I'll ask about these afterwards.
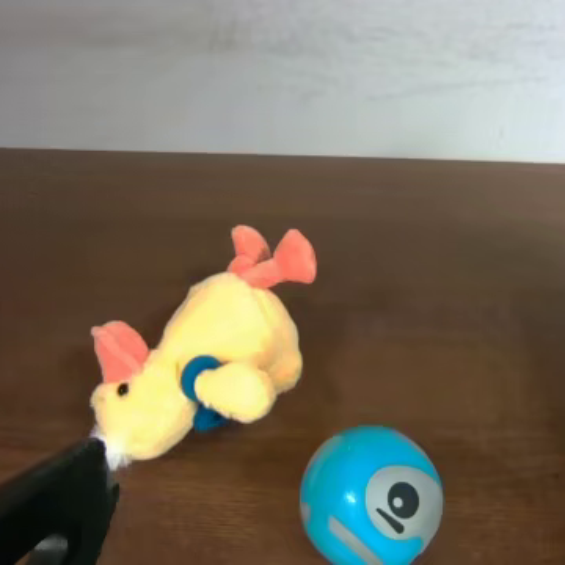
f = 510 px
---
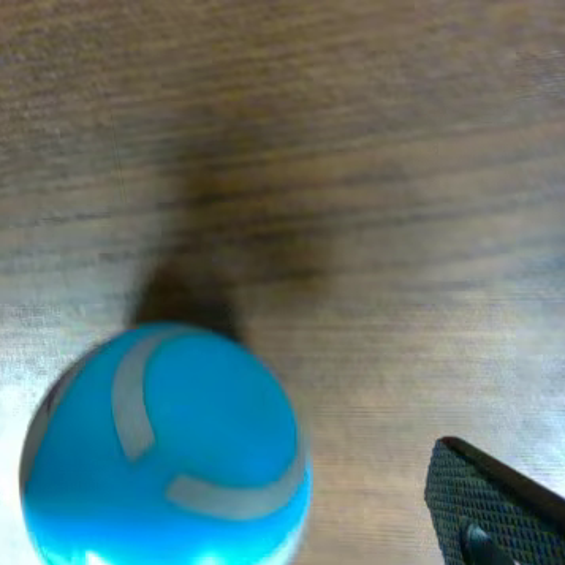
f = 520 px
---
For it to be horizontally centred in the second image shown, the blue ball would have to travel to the right.
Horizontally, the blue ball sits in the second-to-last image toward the right.
